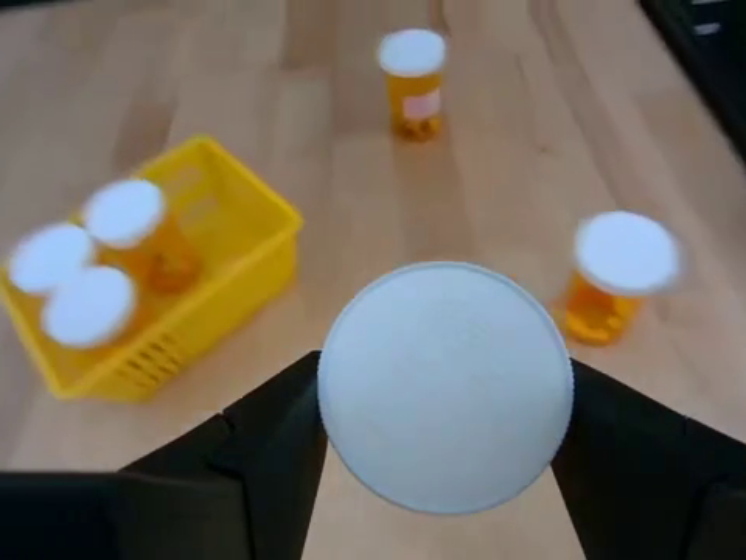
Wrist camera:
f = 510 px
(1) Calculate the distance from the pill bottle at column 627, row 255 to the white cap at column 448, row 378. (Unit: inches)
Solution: roughly 7.2in
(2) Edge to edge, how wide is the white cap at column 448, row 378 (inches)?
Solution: About 1.7in.
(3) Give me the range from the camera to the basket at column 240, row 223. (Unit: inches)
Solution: I'd estimate 13.8in.
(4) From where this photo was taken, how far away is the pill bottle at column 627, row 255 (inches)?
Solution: Approximately 9.0in.
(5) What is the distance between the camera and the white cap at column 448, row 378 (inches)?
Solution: I'd estimate 3.2in.
